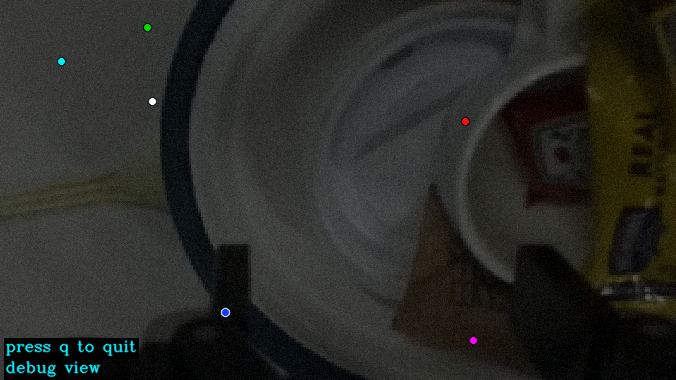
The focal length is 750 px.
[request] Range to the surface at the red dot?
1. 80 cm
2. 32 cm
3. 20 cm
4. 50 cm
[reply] 3.
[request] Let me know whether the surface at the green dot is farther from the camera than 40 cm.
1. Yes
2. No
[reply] 2.
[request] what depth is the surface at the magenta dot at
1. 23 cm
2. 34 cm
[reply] 1.
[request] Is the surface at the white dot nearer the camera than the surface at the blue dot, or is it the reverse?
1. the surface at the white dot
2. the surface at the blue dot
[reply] 2.
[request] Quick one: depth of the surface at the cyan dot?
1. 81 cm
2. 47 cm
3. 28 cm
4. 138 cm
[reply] 3.
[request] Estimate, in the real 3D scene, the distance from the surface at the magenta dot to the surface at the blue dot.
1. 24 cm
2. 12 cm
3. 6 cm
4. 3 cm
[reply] 2.
